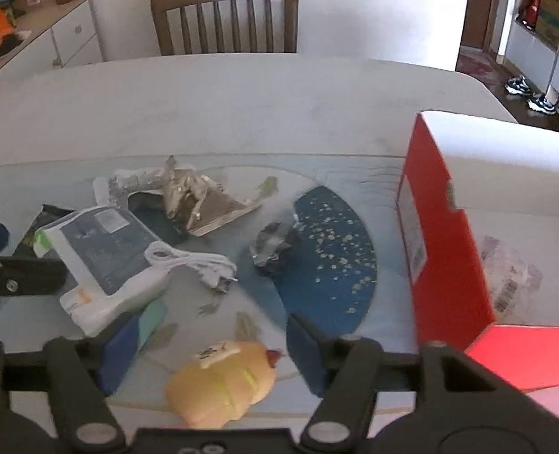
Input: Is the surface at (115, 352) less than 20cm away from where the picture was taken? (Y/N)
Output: Y.
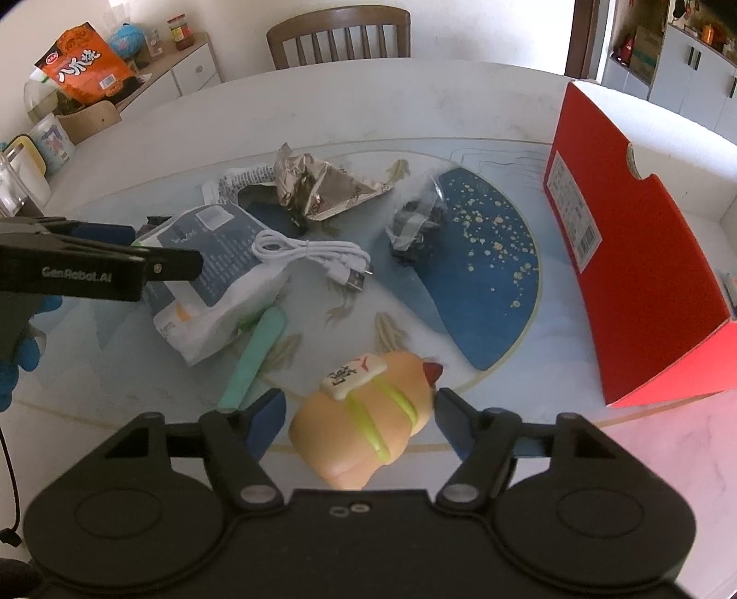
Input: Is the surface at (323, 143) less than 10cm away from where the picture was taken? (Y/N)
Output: N.
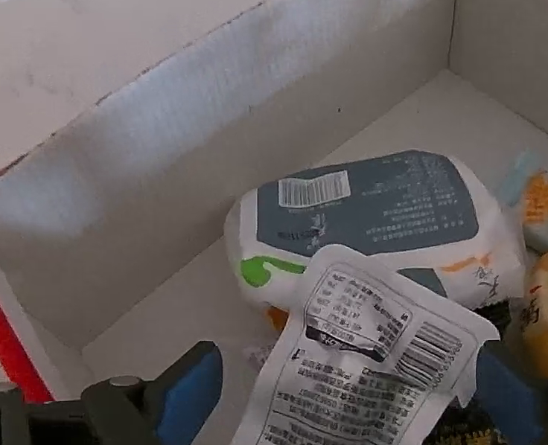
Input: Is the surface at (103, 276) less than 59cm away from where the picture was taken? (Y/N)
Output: Y.
